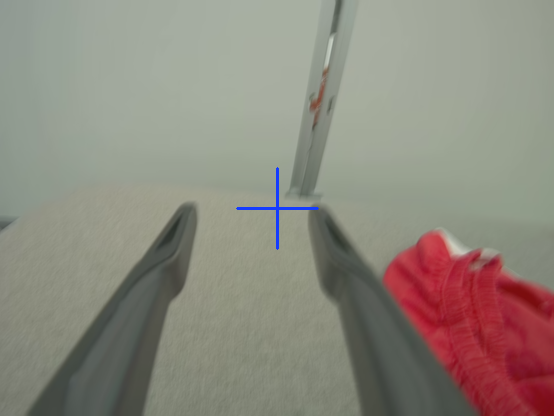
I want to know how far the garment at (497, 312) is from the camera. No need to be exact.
Approx. 24 cm.
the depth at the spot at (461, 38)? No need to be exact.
Approx. 68 cm.
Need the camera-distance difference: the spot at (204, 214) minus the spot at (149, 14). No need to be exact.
Approx. -19 cm.
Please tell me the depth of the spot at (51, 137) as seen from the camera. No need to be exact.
Approx. 66 cm.
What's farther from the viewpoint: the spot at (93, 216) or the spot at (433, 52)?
The spot at (433, 52).
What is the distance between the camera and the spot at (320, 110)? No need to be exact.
Approx. 73 cm.
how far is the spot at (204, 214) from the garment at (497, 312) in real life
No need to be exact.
Approx. 32 cm.
